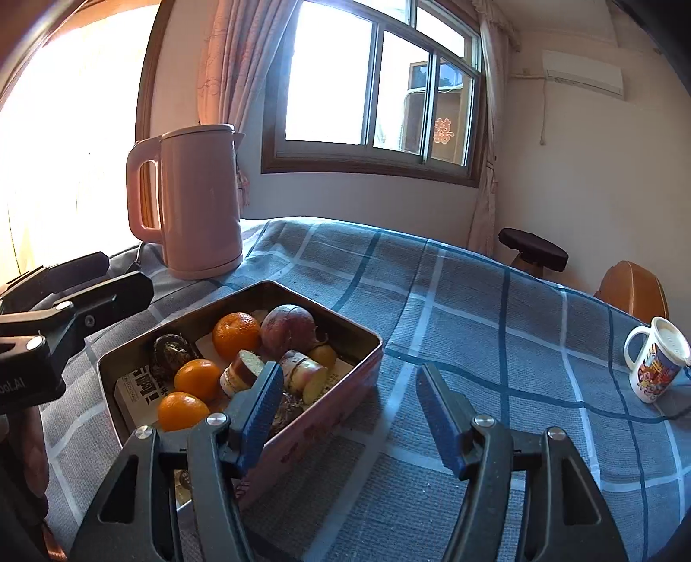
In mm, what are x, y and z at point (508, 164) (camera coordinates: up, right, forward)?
(1214, 1463, 1880)

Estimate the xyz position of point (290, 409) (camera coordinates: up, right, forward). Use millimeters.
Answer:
(-73, -38, 161)

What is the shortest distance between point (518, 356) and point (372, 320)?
0.596 ft

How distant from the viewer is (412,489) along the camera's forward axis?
13.7 cm

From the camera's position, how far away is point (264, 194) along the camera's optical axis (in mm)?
1050

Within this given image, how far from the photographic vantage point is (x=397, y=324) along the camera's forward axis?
30.0 cm

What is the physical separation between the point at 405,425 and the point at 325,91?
1.430 m

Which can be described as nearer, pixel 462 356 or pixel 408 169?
pixel 462 356

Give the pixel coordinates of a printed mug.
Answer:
[658,365]

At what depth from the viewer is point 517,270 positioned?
33.7 cm

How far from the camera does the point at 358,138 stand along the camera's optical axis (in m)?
1.291

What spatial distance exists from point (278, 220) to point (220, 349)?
1.009 ft

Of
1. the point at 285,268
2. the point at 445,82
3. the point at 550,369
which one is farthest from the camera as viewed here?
the point at 445,82

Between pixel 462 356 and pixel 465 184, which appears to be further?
pixel 465 184

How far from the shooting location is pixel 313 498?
0.423 ft

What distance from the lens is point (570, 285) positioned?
1702mm

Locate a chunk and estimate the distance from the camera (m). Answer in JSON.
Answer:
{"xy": [244, 370], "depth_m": 0.168}

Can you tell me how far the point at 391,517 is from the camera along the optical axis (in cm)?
12.0

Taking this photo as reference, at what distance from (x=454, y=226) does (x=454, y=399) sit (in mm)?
2188
